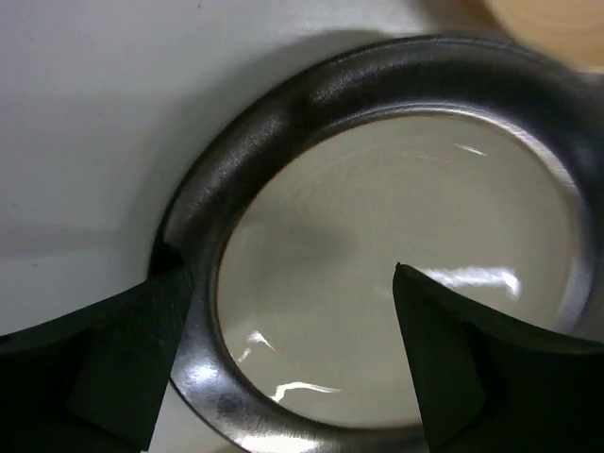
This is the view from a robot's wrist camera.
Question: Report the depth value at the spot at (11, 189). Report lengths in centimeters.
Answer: 13 centimeters.

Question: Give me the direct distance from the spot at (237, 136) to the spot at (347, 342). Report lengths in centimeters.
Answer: 12 centimeters.

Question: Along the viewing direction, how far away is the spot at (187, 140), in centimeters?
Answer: 14 centimeters.

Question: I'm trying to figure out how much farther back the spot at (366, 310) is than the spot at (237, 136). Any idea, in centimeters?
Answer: 5 centimeters.

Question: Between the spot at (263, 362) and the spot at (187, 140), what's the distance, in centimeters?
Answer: 11 centimeters.

